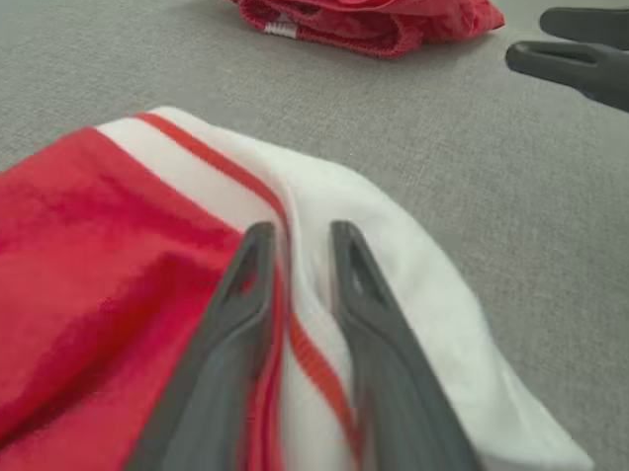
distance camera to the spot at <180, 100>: 0.241 metres
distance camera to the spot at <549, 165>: 0.251 metres
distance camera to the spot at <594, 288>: 0.194 metres
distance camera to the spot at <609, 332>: 0.180 metres
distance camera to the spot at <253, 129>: 0.230 metres
